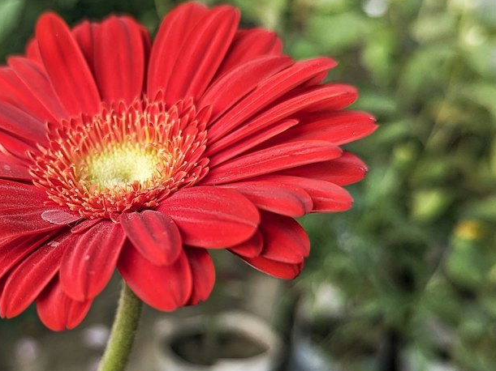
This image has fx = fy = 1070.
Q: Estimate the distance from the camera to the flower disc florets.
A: approx. 23.3cm
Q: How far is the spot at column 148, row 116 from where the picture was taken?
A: approx. 23.5cm
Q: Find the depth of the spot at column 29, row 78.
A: approx. 24.0cm
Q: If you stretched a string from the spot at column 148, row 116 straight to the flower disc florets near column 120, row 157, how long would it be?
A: approx. 1.1cm
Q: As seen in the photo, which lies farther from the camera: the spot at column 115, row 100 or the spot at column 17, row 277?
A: the spot at column 115, row 100
